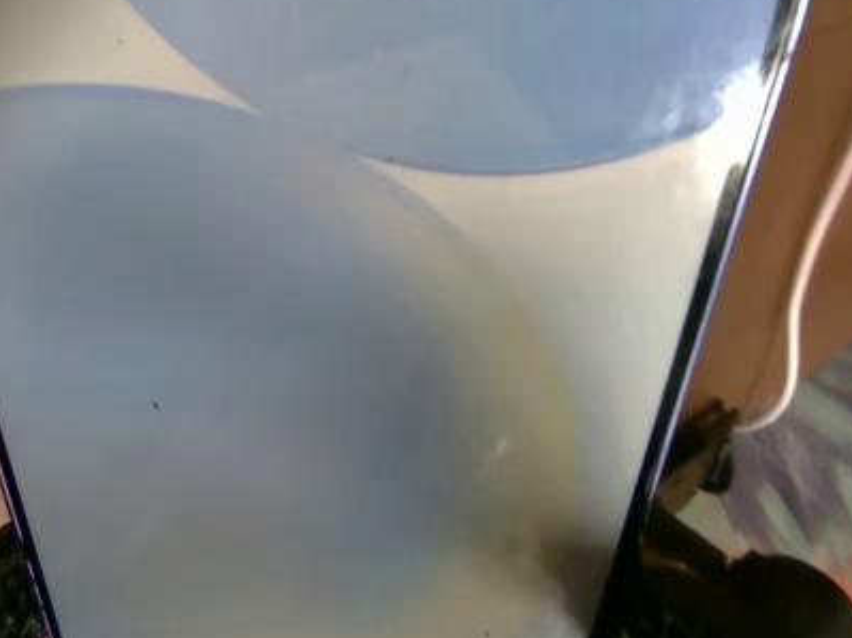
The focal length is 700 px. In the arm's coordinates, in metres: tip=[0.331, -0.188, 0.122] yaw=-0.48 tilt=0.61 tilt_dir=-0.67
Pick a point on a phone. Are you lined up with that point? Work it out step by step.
Phone: at (332, 171)
Going straight down, the gripper lands at: (330, 564)
Error right in the picture ~ -0.001 m
Error up in the picture ~ 0.057 m
Picture right, in the arm's axes = (cos(yaw), sin(yaw)) = (cos(-0.48), sin(-0.48)) = (0.887, -0.462)
Picture up, in the arm's axes = (-sin(yaw), cos(yaw)) = (0.462, 0.887)
Move = error right * picture right + error up * picture up = -0.001 * (0.887, -0.462) + 0.057 * (0.462, 0.887) = (0.025, 0.051) m
New position = tip + move = (0.331, -0.188) + (0.025, 0.051) = (0.356, -0.137) m
Distance to move = sqrt(0.025**2 + 0.051**2) = 0.057 m
Lined up (within 0.02 m)? 0.057 >= 0.02, so no
